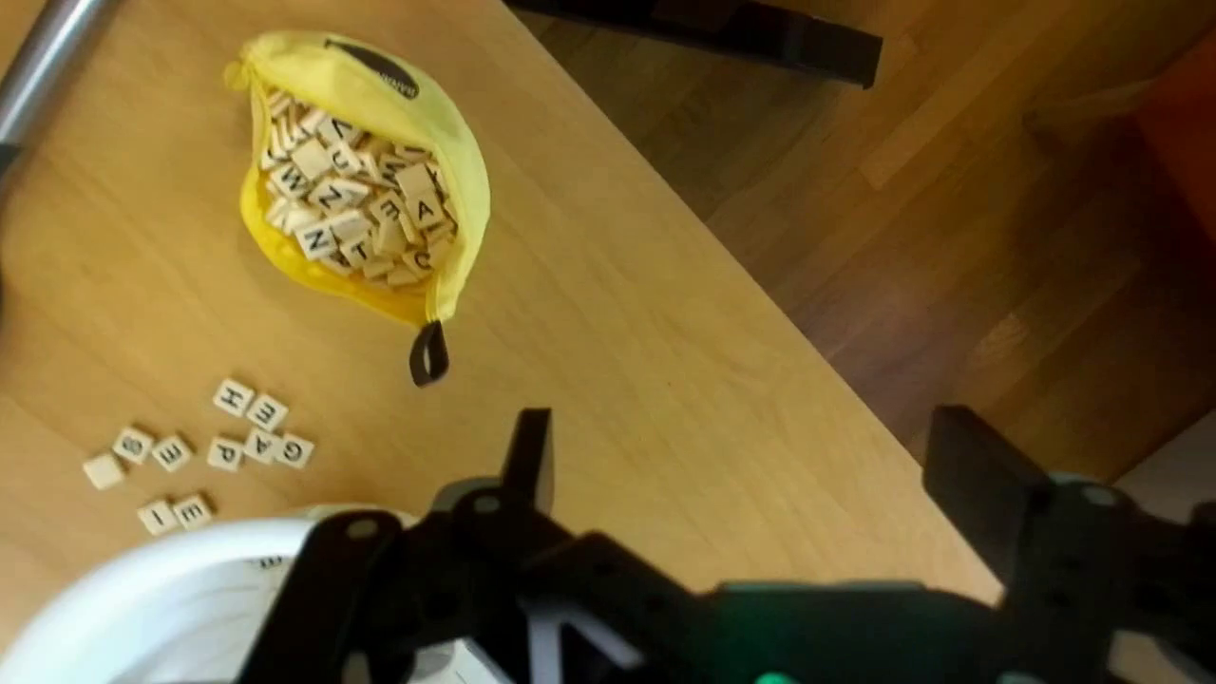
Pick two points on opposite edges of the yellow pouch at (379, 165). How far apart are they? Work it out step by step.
Real size: about 13.5 cm
Opposite edges: (288, 275), (443, 91)
Apparent size = sqrt((443 - 288)^2 + (275 - 91)^2) = 241 px
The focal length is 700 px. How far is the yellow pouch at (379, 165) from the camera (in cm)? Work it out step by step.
Distance = focal length * real size / apparent size = 700 * 13.5 / 241 = 39.2 cm
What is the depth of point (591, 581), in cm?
8.9
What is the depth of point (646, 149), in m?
1.094
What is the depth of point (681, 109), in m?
1.086
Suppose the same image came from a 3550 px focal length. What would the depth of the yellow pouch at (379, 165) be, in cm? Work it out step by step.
Distance = focal length * real size / apparent size = 3550 * 13.5 / 241 = 198.9 cm
